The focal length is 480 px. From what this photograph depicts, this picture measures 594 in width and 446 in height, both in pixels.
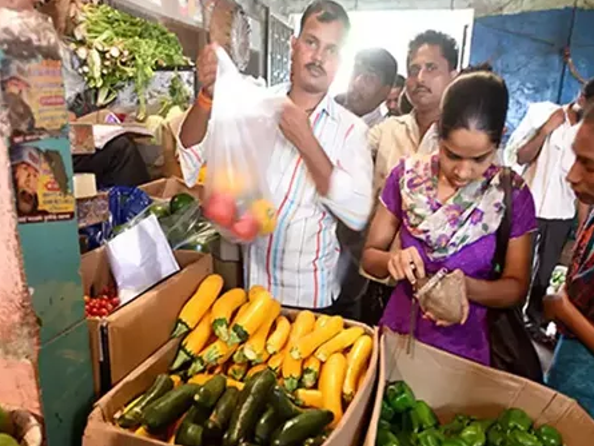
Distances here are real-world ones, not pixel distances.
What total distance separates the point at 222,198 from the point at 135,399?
520mm

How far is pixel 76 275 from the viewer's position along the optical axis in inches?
37.0

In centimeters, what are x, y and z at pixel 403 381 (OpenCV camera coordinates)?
(27, 40, 123)

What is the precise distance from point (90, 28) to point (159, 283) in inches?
64.1

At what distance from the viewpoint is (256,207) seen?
1266 millimetres

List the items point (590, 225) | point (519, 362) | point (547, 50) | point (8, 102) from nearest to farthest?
point (8, 102) < point (590, 225) < point (519, 362) < point (547, 50)

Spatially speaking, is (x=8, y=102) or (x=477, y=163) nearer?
(x=8, y=102)

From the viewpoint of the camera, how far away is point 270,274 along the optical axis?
1.44m

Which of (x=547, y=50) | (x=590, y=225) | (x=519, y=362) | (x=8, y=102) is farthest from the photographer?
(x=547, y=50)

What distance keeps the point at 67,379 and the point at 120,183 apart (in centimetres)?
142

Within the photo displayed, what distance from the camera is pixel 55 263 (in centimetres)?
88

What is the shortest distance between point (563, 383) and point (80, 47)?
2.34 m

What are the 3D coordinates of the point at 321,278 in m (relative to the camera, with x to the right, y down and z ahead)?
(0.07, 0.17, 1.44)

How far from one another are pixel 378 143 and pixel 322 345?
0.80 metres

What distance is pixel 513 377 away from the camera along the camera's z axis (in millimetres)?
1107

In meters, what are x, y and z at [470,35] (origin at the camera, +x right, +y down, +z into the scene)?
(0.52, -0.56, 1.44)

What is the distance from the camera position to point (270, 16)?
135 cm

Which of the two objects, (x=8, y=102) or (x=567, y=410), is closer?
(x=8, y=102)

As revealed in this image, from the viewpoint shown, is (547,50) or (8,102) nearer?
(8,102)

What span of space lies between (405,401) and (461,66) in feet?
3.18

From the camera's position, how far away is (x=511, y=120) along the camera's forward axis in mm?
1745

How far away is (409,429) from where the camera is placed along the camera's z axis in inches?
46.1

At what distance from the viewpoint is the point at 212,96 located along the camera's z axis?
1.25 meters
